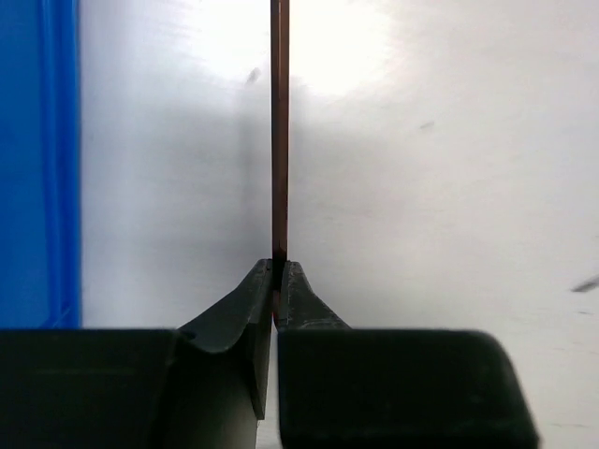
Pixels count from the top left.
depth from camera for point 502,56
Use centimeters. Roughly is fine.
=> 18 centimeters
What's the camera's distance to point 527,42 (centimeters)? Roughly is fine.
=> 17 centimeters
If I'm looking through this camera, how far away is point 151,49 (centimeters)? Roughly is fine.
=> 17 centimeters
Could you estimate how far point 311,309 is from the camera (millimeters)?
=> 93 millimeters
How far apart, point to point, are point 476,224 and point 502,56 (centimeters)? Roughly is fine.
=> 9 centimeters
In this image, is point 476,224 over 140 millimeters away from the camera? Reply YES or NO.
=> YES
